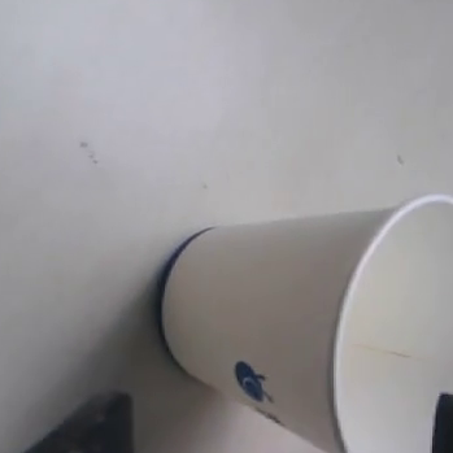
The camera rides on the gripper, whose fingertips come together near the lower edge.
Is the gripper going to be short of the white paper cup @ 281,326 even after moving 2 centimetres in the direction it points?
Yes.
